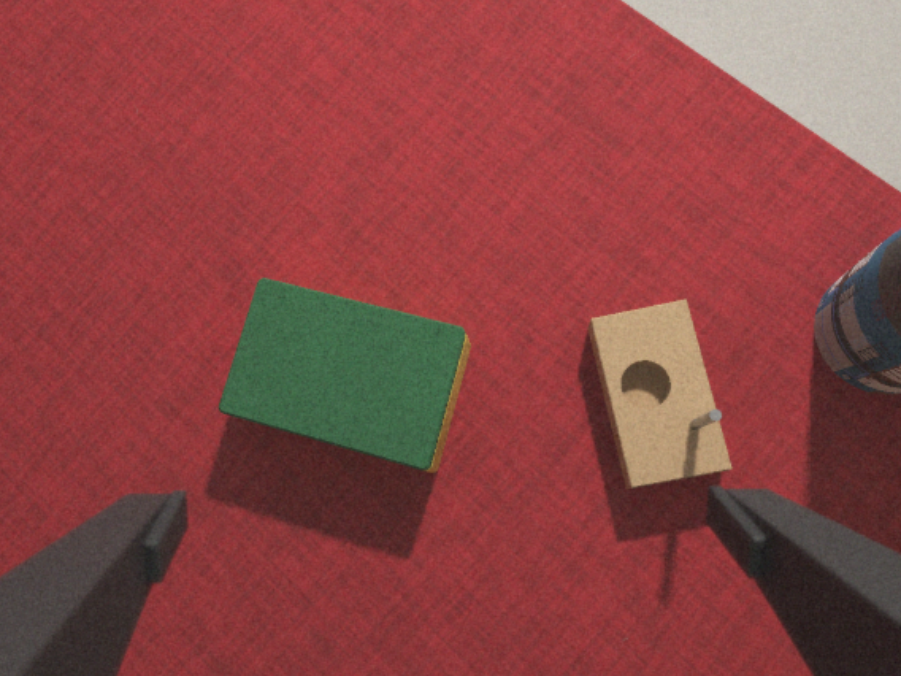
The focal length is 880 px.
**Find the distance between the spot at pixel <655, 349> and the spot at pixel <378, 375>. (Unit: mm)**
116

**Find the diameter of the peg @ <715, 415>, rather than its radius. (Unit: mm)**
4

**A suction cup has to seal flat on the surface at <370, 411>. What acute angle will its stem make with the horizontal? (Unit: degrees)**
90

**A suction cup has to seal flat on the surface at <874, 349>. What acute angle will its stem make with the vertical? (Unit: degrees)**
89

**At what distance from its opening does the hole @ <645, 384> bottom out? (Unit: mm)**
11

